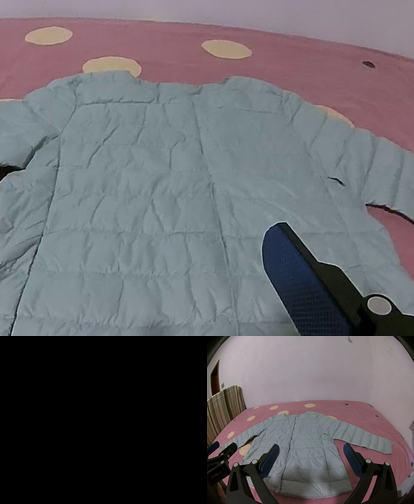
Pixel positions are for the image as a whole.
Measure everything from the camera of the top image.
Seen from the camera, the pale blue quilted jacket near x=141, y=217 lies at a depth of 383 mm.
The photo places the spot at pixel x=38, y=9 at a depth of 816 mm.
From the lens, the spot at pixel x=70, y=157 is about 438 mm away.
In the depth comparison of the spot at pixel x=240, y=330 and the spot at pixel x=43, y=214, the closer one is the spot at pixel x=240, y=330.
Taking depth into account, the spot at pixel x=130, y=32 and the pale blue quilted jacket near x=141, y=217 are 551 mm apart.
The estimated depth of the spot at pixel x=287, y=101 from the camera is 619 mm.
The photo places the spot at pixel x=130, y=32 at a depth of 782 mm.
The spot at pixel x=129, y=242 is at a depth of 354 mm.
